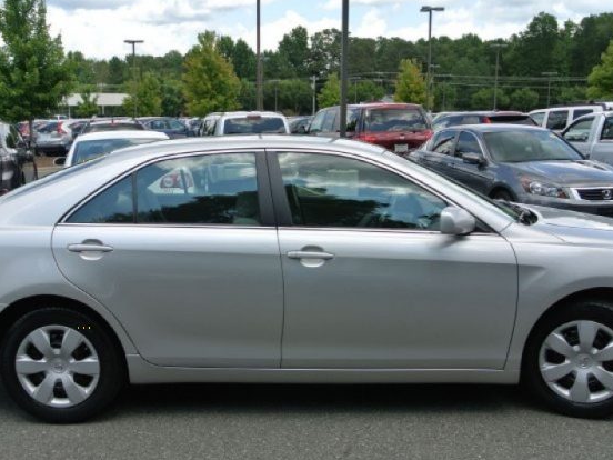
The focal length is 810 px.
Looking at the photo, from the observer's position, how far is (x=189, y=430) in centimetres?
464

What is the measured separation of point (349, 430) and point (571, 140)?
12603mm

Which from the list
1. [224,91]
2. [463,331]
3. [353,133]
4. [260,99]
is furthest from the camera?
[224,91]

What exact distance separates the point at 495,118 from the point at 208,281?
1611cm

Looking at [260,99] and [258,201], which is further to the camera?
[260,99]

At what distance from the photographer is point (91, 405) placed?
15.4 ft

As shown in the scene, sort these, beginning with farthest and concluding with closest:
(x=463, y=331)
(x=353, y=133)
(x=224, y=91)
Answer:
(x=224, y=91)
(x=353, y=133)
(x=463, y=331)

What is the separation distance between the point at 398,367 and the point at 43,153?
36067 mm

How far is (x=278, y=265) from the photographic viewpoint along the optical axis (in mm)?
4612

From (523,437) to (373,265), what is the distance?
1.27 meters

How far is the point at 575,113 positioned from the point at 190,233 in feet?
66.6

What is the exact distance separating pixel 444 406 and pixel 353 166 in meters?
1.59

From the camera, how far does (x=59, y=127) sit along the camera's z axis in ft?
134

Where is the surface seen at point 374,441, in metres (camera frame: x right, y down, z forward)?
(0.38, 1.17, 4.45)

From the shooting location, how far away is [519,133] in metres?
12.1

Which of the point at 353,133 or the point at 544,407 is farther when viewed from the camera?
the point at 353,133

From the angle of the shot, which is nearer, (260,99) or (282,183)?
(282,183)

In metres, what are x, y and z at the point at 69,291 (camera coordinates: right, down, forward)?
(-1.35, 0.35, 4.62)

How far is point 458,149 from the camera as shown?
490 inches

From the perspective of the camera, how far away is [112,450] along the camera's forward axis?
14.3 feet

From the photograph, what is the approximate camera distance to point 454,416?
4.83 metres

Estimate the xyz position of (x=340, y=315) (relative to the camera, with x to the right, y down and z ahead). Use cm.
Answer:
(19, 48, 462)

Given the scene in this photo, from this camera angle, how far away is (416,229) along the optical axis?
15.6ft
